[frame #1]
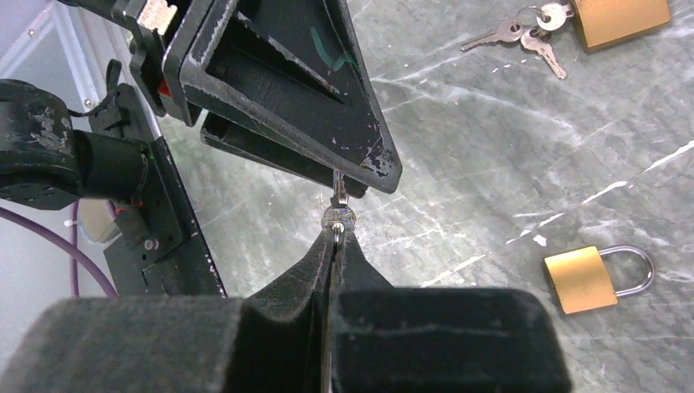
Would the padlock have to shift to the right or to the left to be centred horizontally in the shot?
left

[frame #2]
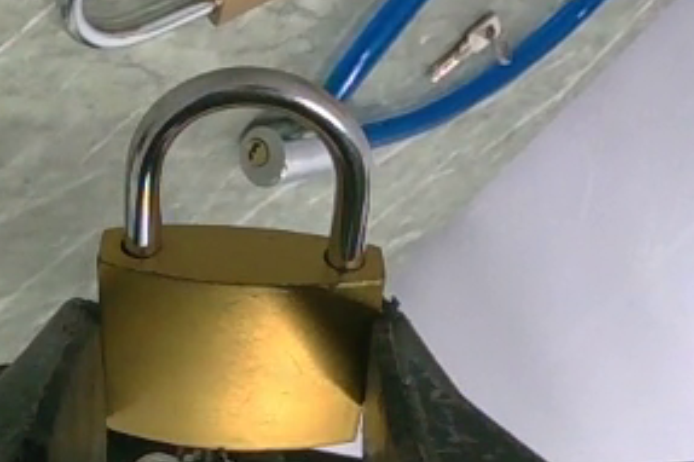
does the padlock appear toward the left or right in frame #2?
left

